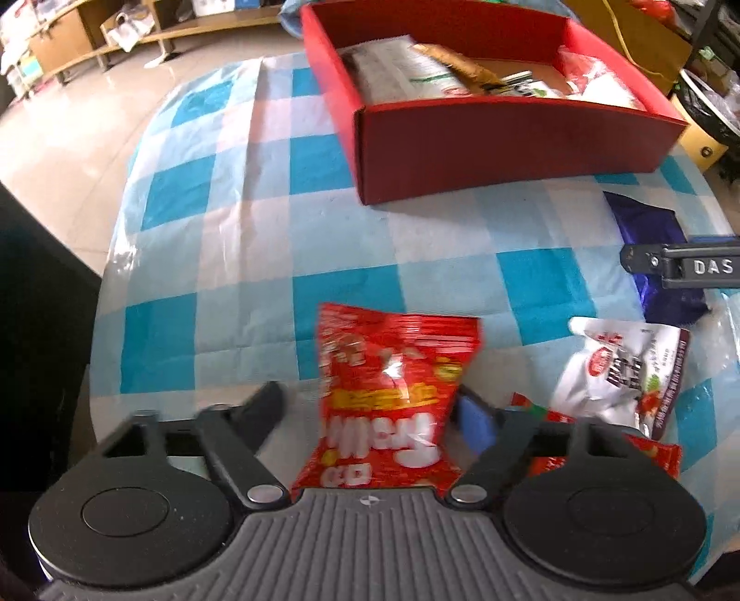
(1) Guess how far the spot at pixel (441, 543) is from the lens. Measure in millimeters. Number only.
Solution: 47
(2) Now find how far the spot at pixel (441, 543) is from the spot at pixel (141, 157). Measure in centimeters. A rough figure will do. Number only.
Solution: 32
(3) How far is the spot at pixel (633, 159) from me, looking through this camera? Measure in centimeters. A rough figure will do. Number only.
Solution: 20
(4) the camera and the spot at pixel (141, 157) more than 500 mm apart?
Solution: No
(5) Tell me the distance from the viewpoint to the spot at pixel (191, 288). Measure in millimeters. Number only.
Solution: 176
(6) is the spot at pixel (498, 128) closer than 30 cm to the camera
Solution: Yes
